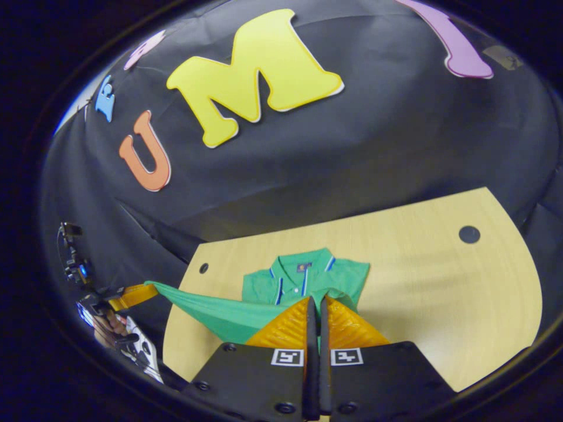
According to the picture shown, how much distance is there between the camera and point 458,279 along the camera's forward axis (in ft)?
0.674

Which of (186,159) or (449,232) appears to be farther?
(186,159)

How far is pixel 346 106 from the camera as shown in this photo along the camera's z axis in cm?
26.6

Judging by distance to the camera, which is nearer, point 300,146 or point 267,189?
point 300,146

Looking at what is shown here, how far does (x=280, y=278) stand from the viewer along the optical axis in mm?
434

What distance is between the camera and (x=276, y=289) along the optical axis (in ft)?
1.373

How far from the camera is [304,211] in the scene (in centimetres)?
50.4

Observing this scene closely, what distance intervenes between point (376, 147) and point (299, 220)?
311mm

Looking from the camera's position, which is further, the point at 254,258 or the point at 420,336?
the point at 254,258

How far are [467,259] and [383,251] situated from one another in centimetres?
19.8

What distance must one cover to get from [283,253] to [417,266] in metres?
0.347

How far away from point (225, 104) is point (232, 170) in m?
0.182

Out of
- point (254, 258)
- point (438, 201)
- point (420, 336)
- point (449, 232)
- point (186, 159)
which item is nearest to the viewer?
point (420, 336)

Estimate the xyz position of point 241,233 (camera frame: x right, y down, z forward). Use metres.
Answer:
(-0.146, 0.090, 0.661)

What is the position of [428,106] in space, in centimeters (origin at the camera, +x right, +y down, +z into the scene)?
(24.9, -22.1, 20.5)

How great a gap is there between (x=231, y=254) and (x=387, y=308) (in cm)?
52.5

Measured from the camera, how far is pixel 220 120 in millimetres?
351

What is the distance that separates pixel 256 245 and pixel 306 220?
0.192m

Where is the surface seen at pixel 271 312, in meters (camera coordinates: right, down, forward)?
(-0.013, 0.103, 0.147)

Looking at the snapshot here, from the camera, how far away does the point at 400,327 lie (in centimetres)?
21.3

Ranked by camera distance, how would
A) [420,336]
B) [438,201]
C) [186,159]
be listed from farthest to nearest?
[186,159] → [438,201] → [420,336]

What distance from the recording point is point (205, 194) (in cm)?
53.4

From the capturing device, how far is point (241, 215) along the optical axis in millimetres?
572
